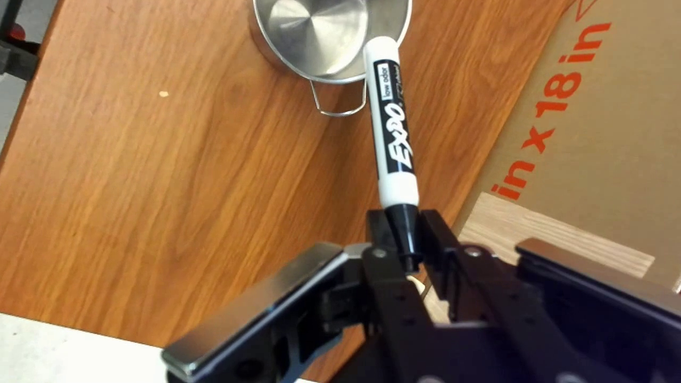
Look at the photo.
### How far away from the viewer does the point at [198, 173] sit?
284 millimeters

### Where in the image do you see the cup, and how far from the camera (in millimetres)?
[313, 32], 279 millimeters

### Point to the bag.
This photo doesn't show any bag.

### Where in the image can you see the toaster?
This image doesn't seem to have a toaster in it.

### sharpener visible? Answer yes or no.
no

